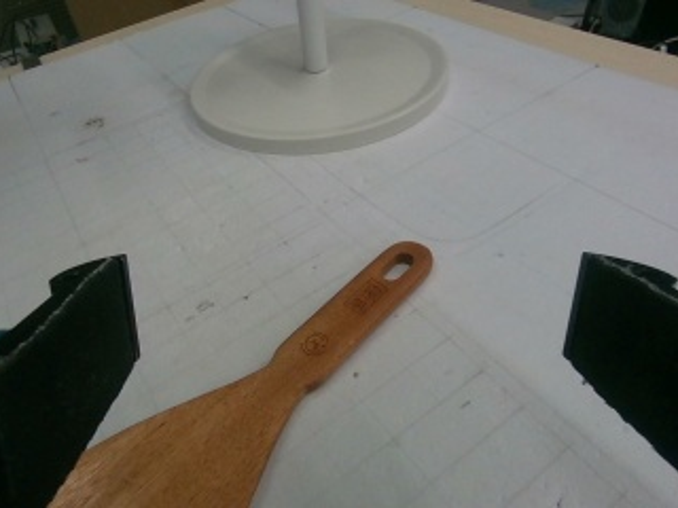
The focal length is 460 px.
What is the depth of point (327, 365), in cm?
19.0
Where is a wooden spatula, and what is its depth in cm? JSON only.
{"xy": [187, 460], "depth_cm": 17.1}
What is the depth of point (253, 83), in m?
0.373
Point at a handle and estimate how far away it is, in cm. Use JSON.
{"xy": [318, 348], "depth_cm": 19.5}
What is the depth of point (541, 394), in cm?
17.8
